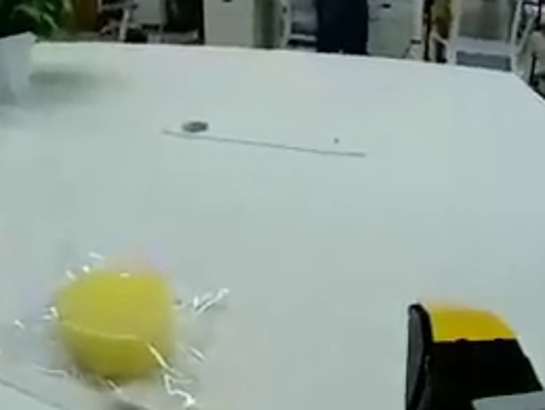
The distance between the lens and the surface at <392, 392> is 11 inches.
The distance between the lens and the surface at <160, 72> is 36 inches.
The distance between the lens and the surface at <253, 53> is 43 inches.
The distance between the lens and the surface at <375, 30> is 115 inches.
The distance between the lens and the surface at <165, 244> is 16 inches.
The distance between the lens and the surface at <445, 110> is 30 inches.
